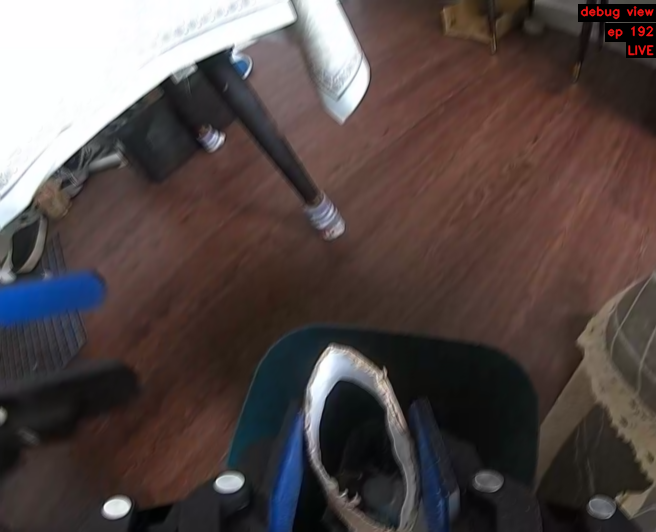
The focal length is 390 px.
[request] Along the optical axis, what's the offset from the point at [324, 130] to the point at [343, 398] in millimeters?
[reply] About -499 millimetres
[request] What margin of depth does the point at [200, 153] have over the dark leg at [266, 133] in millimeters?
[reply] About 509 millimetres
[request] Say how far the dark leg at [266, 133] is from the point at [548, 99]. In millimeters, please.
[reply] About 798 millimetres
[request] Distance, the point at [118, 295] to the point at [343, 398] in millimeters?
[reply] About 633 millimetres
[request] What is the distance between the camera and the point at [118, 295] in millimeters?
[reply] About 810 millimetres
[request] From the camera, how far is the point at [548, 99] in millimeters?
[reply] About 858 millimetres
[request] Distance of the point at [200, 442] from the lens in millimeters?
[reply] About 565 millimetres
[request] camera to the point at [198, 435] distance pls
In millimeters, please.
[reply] About 572 millimetres
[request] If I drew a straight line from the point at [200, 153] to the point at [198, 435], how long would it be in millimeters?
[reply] About 791 millimetres
